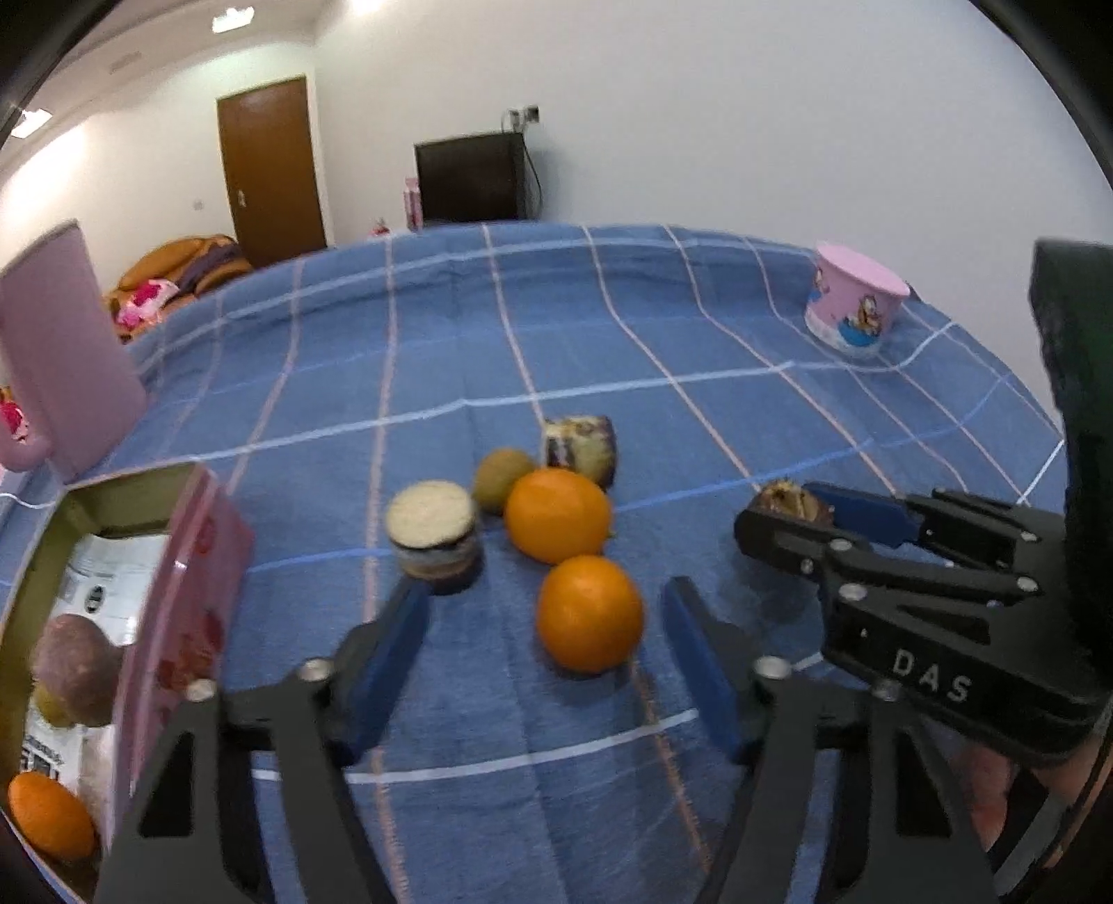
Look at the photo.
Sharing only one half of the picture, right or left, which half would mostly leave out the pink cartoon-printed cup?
left
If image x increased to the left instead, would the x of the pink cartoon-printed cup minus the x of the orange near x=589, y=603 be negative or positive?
negative
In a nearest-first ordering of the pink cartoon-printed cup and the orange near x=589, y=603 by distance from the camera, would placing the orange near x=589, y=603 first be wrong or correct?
correct
